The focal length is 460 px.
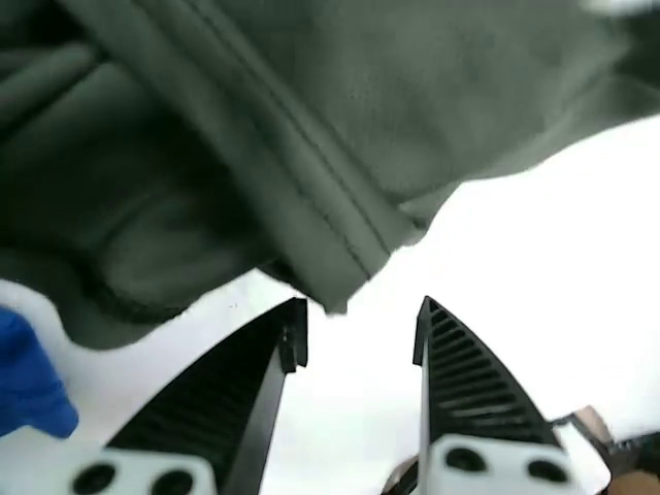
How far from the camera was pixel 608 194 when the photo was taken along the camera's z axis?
0.488 feet

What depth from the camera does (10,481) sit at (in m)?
0.189

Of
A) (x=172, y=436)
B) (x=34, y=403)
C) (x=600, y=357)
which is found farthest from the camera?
(x=600, y=357)

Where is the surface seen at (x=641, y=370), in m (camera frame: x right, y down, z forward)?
(0.145, 0.057, 0.216)

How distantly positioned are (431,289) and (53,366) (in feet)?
0.408

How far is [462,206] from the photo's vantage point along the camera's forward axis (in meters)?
0.142

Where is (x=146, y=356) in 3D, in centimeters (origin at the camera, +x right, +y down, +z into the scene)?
(-6.2, 3.7, 15.9)

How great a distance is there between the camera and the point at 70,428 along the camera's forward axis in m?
0.149

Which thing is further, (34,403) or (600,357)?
(600,357)

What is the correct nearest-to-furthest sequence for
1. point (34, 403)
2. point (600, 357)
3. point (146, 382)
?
point (34, 403)
point (146, 382)
point (600, 357)

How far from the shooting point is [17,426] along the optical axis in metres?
0.166

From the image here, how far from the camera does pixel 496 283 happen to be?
0.542ft

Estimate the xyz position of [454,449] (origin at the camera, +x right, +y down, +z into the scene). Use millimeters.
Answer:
(21, 33, 77)

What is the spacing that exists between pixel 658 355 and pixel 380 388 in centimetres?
13.0

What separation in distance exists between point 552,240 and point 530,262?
0.010 meters

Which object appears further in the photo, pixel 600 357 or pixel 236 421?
pixel 600 357

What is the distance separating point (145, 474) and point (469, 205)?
11.1cm

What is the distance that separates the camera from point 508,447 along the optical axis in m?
0.078

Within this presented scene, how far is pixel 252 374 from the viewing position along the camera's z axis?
0.099 metres

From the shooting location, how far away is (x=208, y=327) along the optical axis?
15.5 cm

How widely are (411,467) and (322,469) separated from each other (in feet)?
0.151

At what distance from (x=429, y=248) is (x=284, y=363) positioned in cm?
6.1

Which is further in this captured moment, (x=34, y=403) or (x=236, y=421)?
(x=34, y=403)
